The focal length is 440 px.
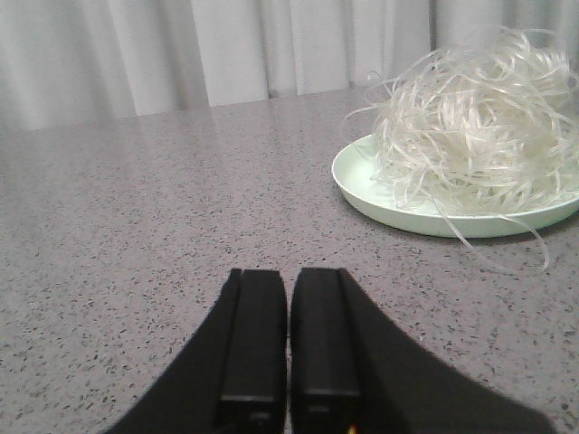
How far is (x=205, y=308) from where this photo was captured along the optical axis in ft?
0.81

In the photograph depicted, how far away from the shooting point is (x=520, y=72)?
0.30m

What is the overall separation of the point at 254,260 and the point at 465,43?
0.55m

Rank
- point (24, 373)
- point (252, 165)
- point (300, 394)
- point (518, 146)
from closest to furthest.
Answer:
point (300, 394), point (24, 373), point (518, 146), point (252, 165)

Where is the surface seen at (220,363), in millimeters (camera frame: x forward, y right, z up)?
(75, -12, -28)

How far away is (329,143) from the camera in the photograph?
0.48 metres

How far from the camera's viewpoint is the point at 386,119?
1.190 feet

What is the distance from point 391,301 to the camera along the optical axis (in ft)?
0.76

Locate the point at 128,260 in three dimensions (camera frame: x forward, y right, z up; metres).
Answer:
(0.306, -0.111, -0.044)

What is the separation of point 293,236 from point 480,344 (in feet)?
0.46

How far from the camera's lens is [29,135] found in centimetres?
68.1

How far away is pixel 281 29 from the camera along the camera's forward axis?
0.68 m

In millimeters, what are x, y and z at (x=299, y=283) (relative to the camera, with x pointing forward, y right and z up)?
(110, 2, -21)

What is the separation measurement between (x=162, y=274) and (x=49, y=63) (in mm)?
556

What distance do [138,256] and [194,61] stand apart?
0.47 m

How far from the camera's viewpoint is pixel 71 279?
29.2 cm

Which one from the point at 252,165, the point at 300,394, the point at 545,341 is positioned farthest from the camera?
the point at 252,165

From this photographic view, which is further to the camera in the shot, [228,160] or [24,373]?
[228,160]

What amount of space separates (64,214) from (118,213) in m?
0.05

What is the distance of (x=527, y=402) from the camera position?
17.0 cm

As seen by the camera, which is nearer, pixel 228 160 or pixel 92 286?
pixel 92 286

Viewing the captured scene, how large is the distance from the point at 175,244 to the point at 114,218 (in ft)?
0.28

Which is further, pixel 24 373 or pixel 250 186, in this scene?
pixel 250 186
